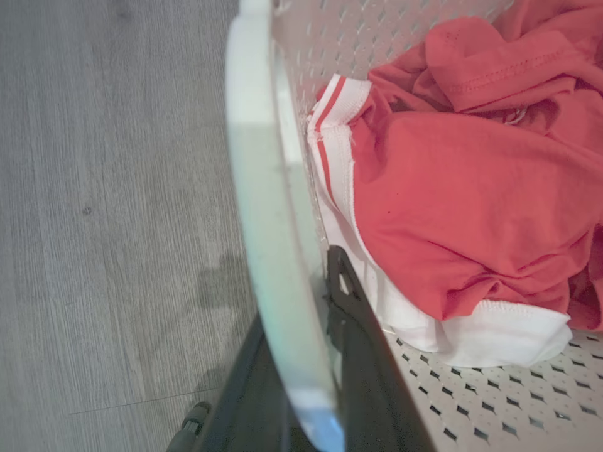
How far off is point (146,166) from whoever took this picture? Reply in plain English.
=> The depth is 38.1 centimeters.
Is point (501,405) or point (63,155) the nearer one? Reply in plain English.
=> Point (501,405) sits closer.
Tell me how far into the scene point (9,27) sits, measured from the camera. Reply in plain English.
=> About 39.1 centimeters.
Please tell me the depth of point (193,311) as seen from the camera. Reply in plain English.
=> It's 37.6 centimeters away.
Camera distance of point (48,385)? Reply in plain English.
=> 37.4 centimeters from the camera.
